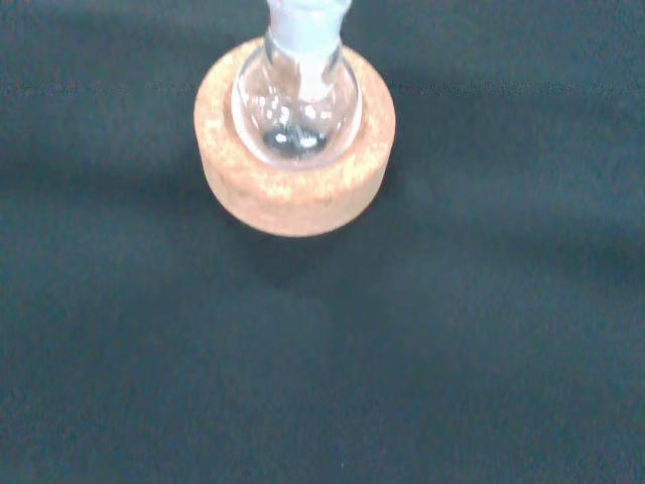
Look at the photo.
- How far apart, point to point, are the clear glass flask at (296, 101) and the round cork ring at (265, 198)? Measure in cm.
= 3.6
